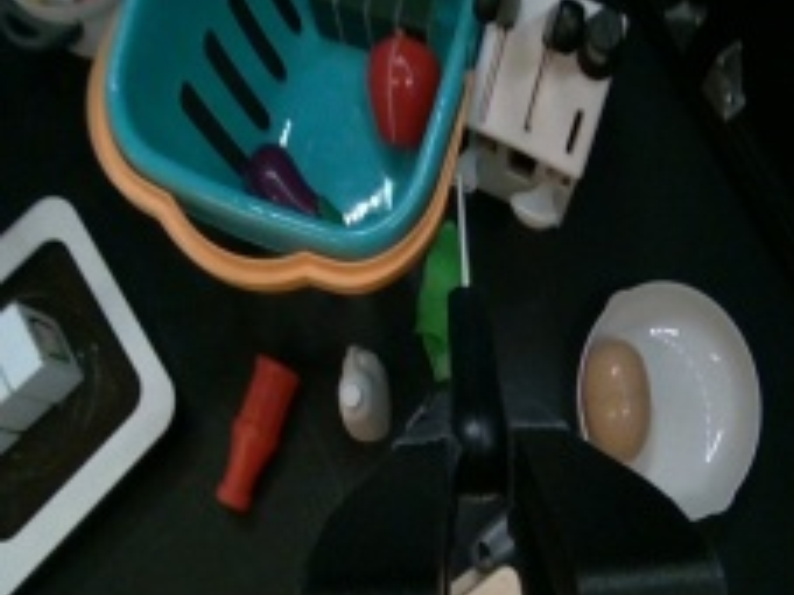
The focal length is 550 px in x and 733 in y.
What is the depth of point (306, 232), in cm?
27.0
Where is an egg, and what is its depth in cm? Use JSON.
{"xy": [613, 383], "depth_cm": 34.7}
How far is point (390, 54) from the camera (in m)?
0.356
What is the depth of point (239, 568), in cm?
35.1
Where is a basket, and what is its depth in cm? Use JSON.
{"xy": [215, 54], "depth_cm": 33.1}
